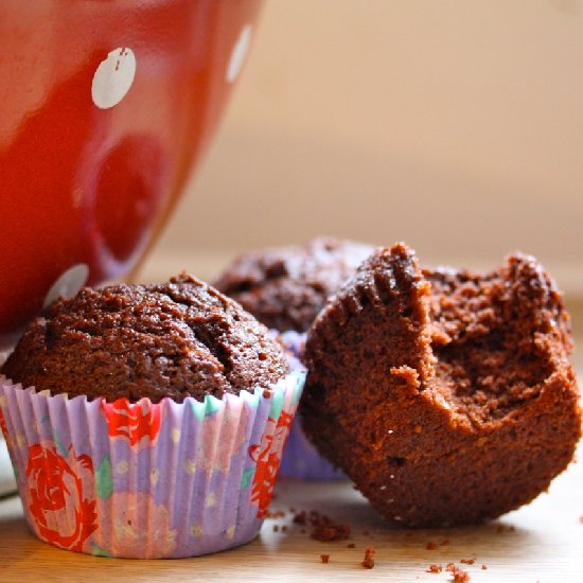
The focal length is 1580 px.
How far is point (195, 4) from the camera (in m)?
0.339
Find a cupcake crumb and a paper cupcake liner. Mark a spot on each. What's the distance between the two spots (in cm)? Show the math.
Cupcake crumb: at (327, 528), depth ~ 33.6 cm
Paper cupcake liner: at (297, 440), depth ~ 38.5 cm
Difference across the image ~ 1.5 cm
Depth difference = 38.5 - 33.6 = 4.9 cm
Straight-line distance = sqrt(difference across the image**2 + depth difference**2) = sqrt(1.5**2 + 4.9**2) = 5.1 cm
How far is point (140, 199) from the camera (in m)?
0.359
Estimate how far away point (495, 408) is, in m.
0.335
